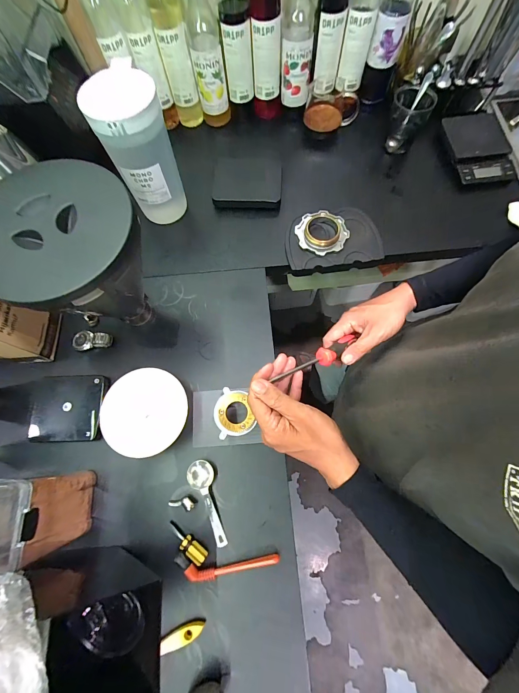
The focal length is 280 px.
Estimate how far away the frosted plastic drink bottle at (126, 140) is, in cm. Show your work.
Edge pixels: (96, 72), (184, 215)
Actual size across the view ≈ 32.4 cm
Size in pixels = √((184 - 96)² + (215 - 72)²) = 168 px
Distance = focal length · actual size / size in pixels = 280 · 32.4 / 168 = 54.0 cm
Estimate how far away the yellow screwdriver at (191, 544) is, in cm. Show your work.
Edge pixels: (170, 523), (207, 557)
Actual size across the view ≈ 8.1 cm
Size in pixels = √((207 - 170)² + (557 - 523)²) = 50 px
Distance = focal length · actual size / size in pixels = 280 · 8.1 / 50 = 45.4 cm
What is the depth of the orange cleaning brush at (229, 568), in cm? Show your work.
Edge pixels: (175, 561), (279, 560)
Actual size across the view ≈ 16.1 cm
Size in pixels = √((279 - 175)² + (561 - 560)²) = 104 px
Distance = focal length · actual size / size in pixels = 280 · 16.1 / 104 = 43.3 cm
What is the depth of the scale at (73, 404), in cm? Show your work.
Edge pixels: (31, 396), (104, 396)
Actual size across the view ≈ 13.4 cm
Size in pixels = 104 - 31 = 73 px
Distance = focal length · actual size / size in pixels = 280 · 13.4 / 73 = 51.4 cm
